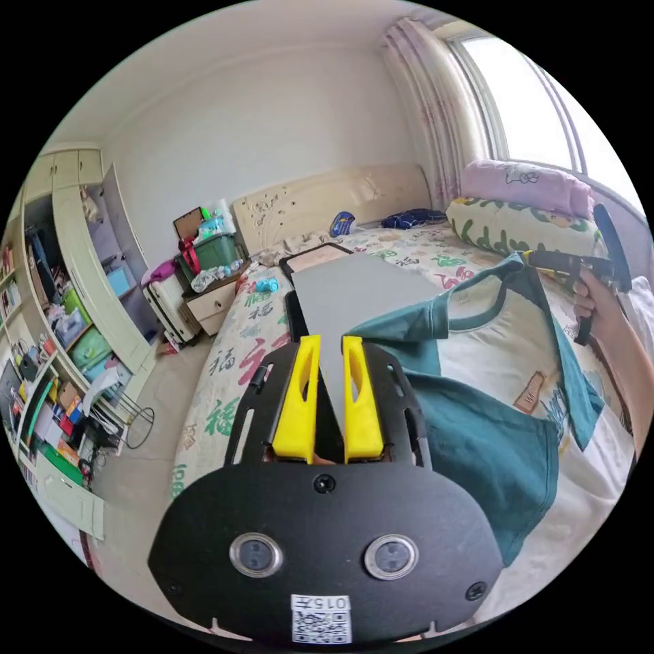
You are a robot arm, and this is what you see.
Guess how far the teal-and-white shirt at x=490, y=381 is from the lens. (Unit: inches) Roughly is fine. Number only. 19
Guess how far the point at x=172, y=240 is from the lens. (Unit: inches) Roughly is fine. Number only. 102
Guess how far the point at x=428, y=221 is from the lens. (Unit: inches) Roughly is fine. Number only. 100
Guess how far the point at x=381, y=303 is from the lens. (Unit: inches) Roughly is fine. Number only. 40
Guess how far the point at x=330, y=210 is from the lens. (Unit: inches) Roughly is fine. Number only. 112
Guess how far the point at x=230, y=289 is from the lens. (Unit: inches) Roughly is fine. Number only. 95
